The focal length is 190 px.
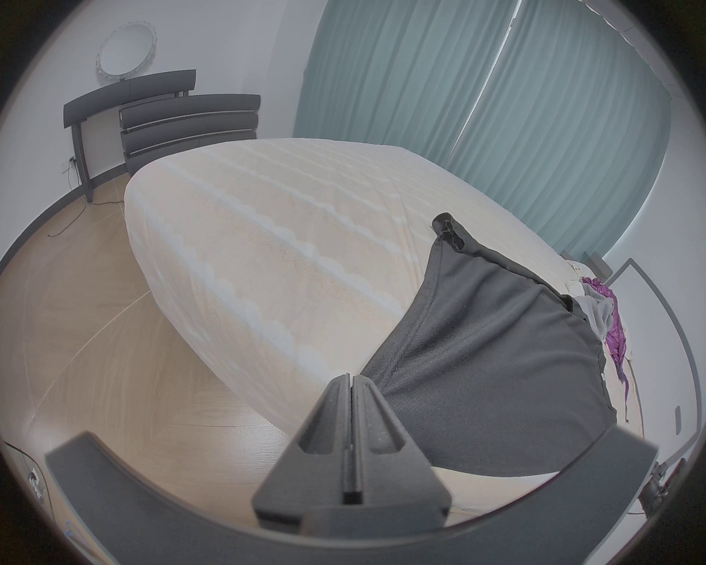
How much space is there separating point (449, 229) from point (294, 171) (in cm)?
26.5

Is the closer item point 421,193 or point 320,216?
point 320,216

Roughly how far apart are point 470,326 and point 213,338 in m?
0.240

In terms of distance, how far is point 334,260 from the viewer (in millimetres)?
172

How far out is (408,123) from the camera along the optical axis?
4.140 ft

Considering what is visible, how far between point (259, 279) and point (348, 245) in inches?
3.67

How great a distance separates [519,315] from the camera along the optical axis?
19.1cm

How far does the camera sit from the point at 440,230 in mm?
273

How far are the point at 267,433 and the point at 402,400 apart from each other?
44.9 cm

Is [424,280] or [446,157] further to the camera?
[446,157]

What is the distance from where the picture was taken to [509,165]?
1.047 metres

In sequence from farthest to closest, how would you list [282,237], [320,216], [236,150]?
[236,150]
[320,216]
[282,237]

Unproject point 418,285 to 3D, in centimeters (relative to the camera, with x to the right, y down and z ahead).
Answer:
(6.6, 0.3, 18.6)

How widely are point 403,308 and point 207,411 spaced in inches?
20.48

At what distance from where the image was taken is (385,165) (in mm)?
514

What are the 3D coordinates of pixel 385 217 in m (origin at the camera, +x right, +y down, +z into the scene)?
(0.046, -0.091, 0.259)

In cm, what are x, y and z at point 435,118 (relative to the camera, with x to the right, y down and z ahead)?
(65.8, -129.7, 113.5)

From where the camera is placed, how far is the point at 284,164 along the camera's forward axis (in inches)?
11.67

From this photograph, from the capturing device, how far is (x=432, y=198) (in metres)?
0.422

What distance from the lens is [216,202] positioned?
0.583ft

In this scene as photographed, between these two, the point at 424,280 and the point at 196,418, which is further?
the point at 196,418

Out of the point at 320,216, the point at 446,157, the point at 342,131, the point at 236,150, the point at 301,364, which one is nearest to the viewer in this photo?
the point at 301,364
